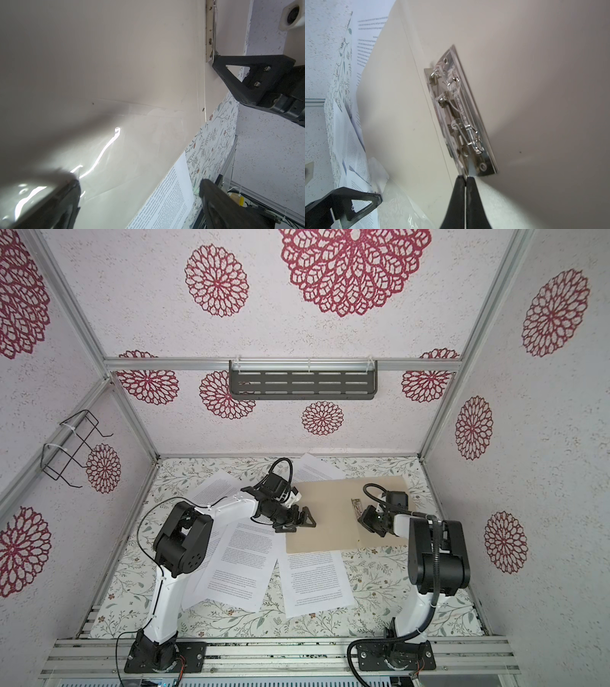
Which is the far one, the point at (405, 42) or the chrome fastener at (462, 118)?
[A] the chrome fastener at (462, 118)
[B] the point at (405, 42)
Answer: B
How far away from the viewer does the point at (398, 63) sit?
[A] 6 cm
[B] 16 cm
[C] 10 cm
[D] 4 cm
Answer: B
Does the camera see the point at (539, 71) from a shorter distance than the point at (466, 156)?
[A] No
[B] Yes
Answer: B
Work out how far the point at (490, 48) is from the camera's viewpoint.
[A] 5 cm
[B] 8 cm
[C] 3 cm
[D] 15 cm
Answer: B
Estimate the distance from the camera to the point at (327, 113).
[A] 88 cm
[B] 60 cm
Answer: B
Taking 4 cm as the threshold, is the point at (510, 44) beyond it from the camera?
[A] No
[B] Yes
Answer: B
